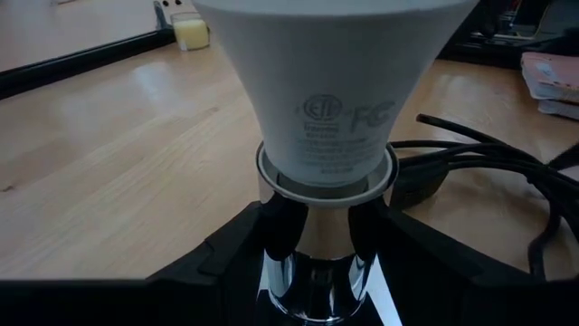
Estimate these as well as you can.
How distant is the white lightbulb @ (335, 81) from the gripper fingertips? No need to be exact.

Approx. 7 centimeters

